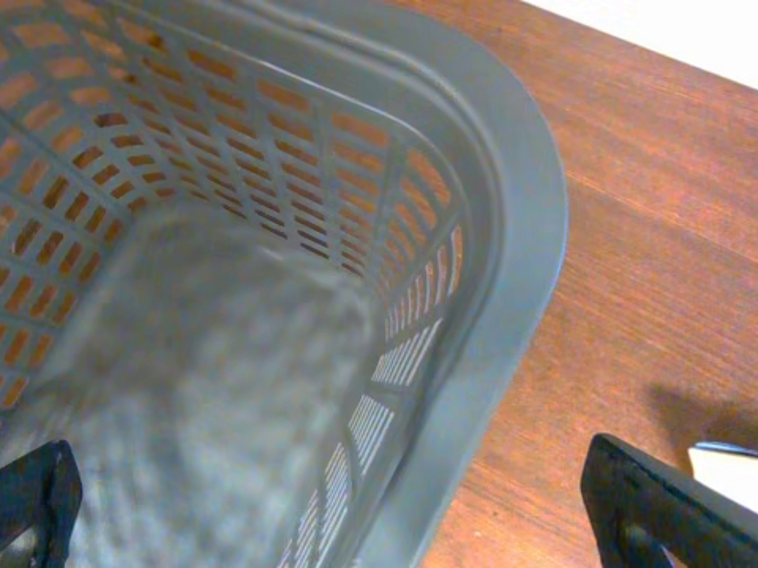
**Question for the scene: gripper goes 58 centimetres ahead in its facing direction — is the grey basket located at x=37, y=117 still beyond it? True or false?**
false

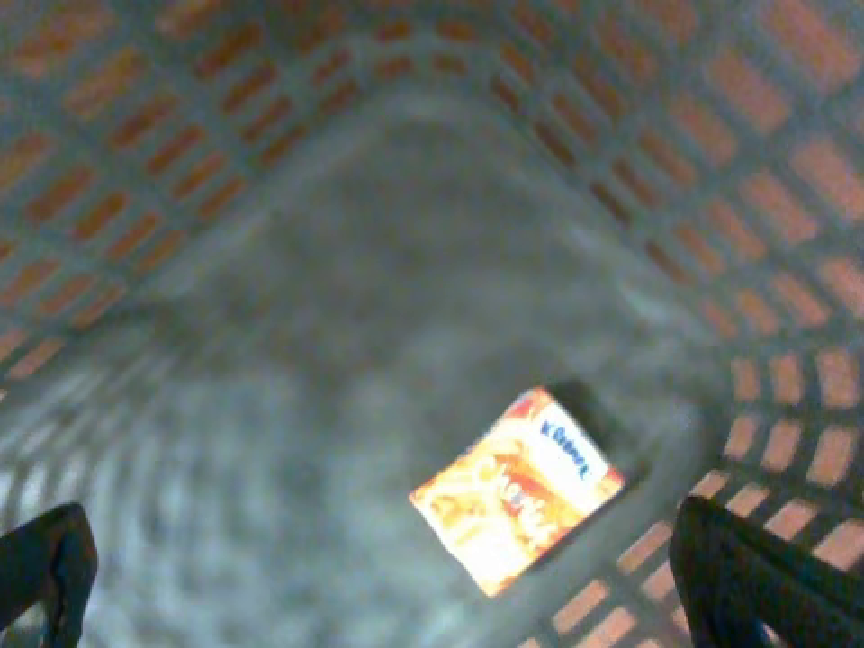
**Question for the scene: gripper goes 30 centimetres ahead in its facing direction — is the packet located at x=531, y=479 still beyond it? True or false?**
false

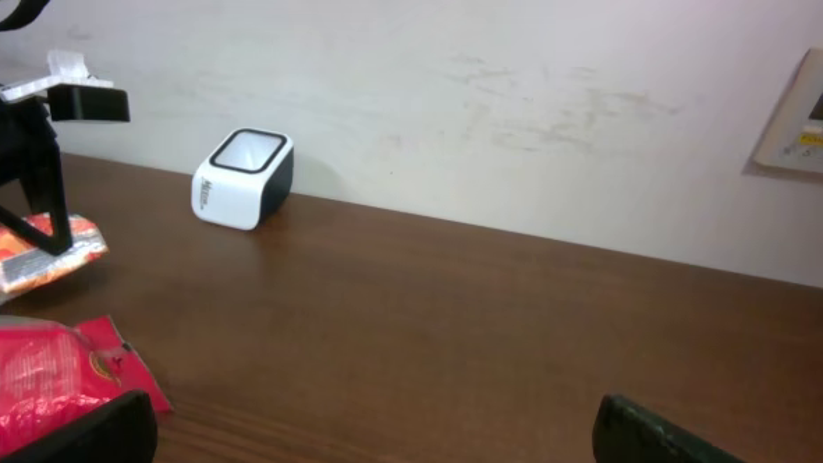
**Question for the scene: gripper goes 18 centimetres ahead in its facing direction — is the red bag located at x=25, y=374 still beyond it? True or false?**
false

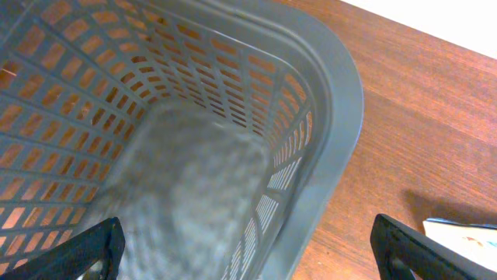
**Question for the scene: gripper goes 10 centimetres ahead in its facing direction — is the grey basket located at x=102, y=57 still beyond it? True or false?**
true

